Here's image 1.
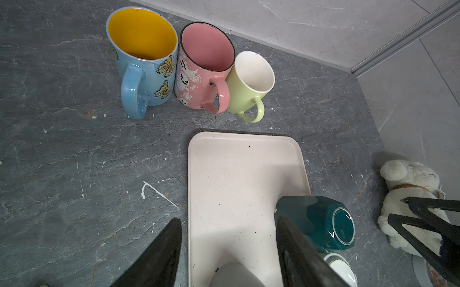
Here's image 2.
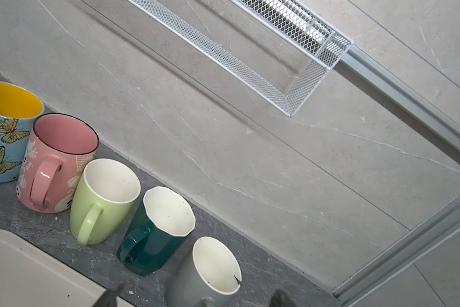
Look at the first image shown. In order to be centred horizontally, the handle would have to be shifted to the right.
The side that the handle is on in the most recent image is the left.
